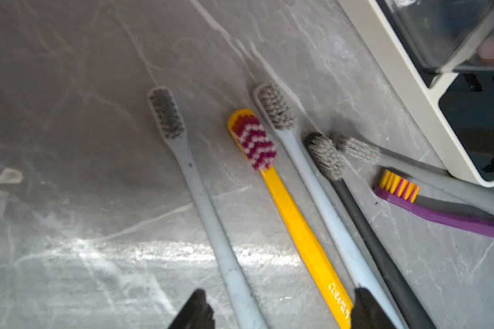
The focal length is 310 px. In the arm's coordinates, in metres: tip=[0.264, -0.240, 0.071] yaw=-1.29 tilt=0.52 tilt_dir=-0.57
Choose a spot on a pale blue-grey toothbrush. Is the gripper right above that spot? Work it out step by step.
Pale blue-grey toothbrush: pixel (214, 223)
Where the gripper would land: (235, 228)
Gap right in the picture: about -0.009 m
Gap up in the picture: about 0.004 m
Picture right, in the arm's axes = (cos(yaw), sin(yaw)) = (cos(-1.29), sin(-1.29)) = (0.277, -0.961)
Picture up, in the arm's axes = (-sin(yaw), cos(yaw)) = (0.961, 0.277)
Move = gap right * picture right + gap up * picture up = -0.009 * (0.277, -0.961) + 0.004 * (0.961, 0.277) = (0.001, 0.010) m
Target = tip + move = (0.264, -0.240) + (0.001, 0.010) = (0.265, -0.230) m
Distance to move = sqrt(0.001^2 + 0.010^2) = 0.010 m
Lined up (within 0.02 m)? 0.010 < 0.02, so yes
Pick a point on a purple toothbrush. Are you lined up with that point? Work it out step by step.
Purple toothbrush: pixel (483, 224)
Where the gripper would land: (235, 228)
Gap right in the picture: about 0.158 m
Gap up in the picture: about -0.021 m
Picture right, in the arm's axes = (cos(yaw), sin(yaw)) = (cos(-1.29), sin(-1.29)) = (0.277, -0.961)
Picture up, in the arm's axes = (-sin(yaw), cos(yaw)) = (0.961, 0.277)
Move = gap right * picture right + gap up * picture up = 0.158 * (0.277, -0.961) + (-0.021) * (0.961, 0.277) = (0.024, -0.158) m
Target = tip + move = (0.264, -0.240) + (0.024, -0.158) = (0.288, -0.398) m
Distance to move = sqrt(0.024^2 + (-0.158)^2) = 0.160 m
Lined up (within 0.02 m)? 0.160 >= 0.02, so no
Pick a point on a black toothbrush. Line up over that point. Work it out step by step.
Black toothbrush: pixel (382, 251)
Where the gripper would land: (235, 228)
Gap right in the picture: about 0.081 m
Gap up in the picture: about -0.025 m
Picture right, in the arm's axes = (cos(yaw), sin(yaw)) = (cos(-1.29), sin(-1.29)) = (0.277, -0.961)
Picture up, in the arm's axes = (-sin(yaw), cos(yaw)) = (0.961, 0.277)
Move = gap right * picture right + gap up * picture up = 0.081 * (0.277, -0.961) + (-0.025) * (0.961, 0.277) = (-0.002, -0.085) m
Target = tip + move = (0.264, -0.240) + (-0.002, -0.085) = (0.262, -0.325) m
Distance to move = sqrt((-0.002)^2 + (-0.085)^2) = 0.085 m
Lined up to begin with (within 0.02 m)? 0.085 >= 0.02, so no
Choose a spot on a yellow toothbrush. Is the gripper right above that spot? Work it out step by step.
Yellow toothbrush: pixel (295, 231)
Where the gripper would land: (235, 228)
Gap right in the picture: about 0.029 m
Gap up in the picture: about -0.004 m
Picture right, in the arm's axes = (cos(yaw), sin(yaw)) = (cos(-1.29), sin(-1.29)) = (0.277, -0.961)
Picture up, in the arm's axes = (-sin(yaw), cos(yaw)) = (0.961, 0.277)
Move = gap right * picture right + gap up * picture up = 0.029 * (0.277, -0.961) + (-0.004) * (0.961, 0.277) = (0.004, -0.029) m
Target = tip + move = (0.264, -0.240) + (0.004, -0.029) = (0.268, -0.269) m
Distance to move = sqrt(0.004^2 + (-0.029)^2) = 0.029 m
Lined up (within 0.02 m)? 0.029 >= 0.02, so no
